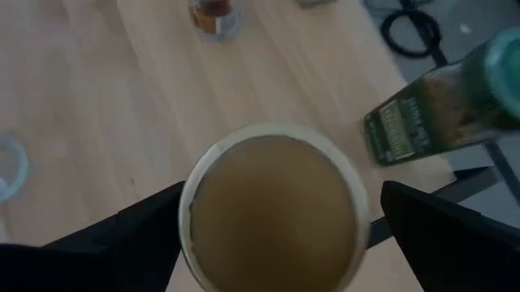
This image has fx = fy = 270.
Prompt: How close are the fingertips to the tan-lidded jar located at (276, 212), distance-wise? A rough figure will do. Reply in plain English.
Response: The tan-lidded jar located at (276, 212) lies roughly 3 cm from the fingertips.

